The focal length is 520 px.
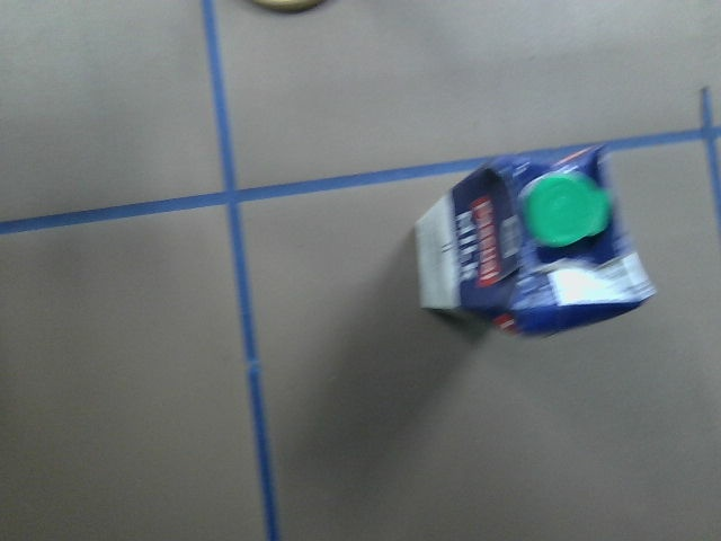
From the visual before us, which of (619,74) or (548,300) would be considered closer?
(548,300)

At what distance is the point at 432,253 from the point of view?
14.76 inches

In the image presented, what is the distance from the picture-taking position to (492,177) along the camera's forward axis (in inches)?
10.14

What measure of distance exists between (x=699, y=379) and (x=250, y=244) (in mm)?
383

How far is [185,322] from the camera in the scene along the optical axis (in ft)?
1.357

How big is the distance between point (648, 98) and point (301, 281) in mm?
326

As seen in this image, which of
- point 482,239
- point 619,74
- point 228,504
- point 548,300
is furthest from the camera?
point 619,74

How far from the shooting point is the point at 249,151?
42.0 cm

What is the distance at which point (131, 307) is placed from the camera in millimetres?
412

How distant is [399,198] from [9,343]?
32.6cm

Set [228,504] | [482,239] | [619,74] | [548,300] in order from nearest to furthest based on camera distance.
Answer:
[548,300] → [482,239] → [228,504] → [619,74]

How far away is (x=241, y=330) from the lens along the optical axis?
415mm

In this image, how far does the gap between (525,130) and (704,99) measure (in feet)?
0.514

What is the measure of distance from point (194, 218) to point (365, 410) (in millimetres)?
205

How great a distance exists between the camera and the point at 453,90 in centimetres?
42.9

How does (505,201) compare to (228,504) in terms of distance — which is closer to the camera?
(505,201)

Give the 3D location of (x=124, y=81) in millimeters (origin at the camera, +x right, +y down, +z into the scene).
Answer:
(-189, -153, 418)

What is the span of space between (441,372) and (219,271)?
0.639 ft

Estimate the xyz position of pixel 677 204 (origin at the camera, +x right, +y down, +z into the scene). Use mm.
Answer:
(263, -57, 434)

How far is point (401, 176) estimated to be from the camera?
1.394ft

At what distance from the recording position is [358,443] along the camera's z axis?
16.37 inches

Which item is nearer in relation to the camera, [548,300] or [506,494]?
[548,300]

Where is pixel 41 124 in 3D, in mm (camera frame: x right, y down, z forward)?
(-254, -118, 414)
